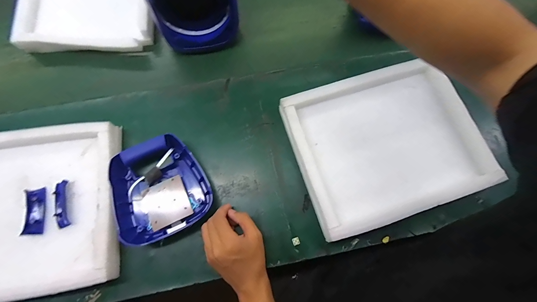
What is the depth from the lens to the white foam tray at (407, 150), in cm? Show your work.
Edges: (303, 180), (474, 120)
True size across the view ≈ 36.0 cm
Size in the image = √((474 - 303)² + (180 - 120)²) = 181 px
Focal length ≈ 250 px
Depth = focal length × true size / size in the image = 250 × 36.0 / 181 = 49.7 cm
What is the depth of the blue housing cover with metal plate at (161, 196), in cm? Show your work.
Edges: (115, 214), (207, 177)
True size across the view ≈ 18.6 cm
Size in the image = √((207 - 115)² + (214 - 177)²) = 99 px
Depth = focal length × true size / size in the image = 250 × 18.6 / 99 = 47.0 cm
